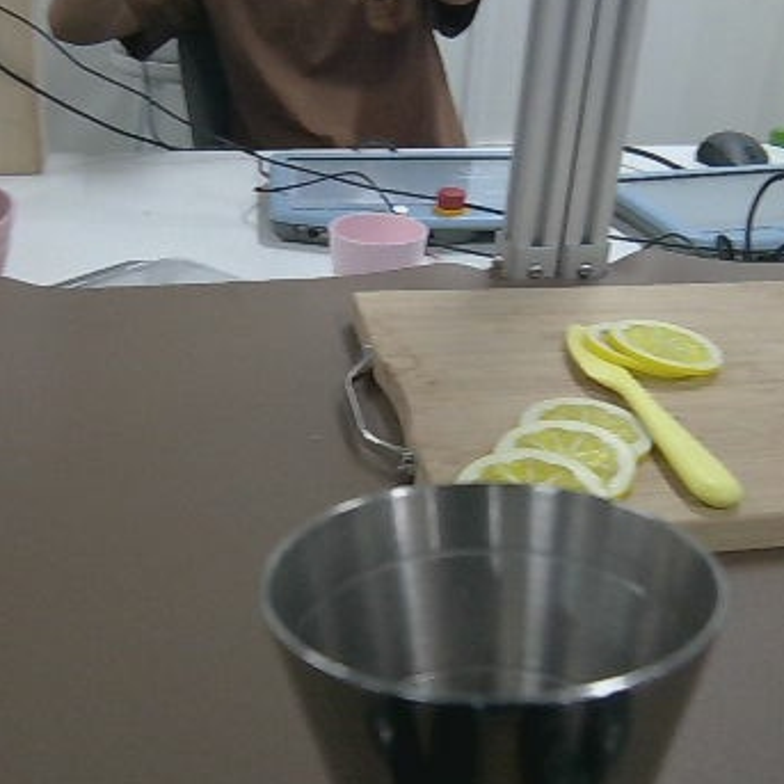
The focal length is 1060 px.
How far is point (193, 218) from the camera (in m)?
1.054
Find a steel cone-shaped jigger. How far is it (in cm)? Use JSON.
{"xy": [497, 643], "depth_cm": 19.8}
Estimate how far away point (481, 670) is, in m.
0.196
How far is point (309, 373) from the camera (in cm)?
54.1
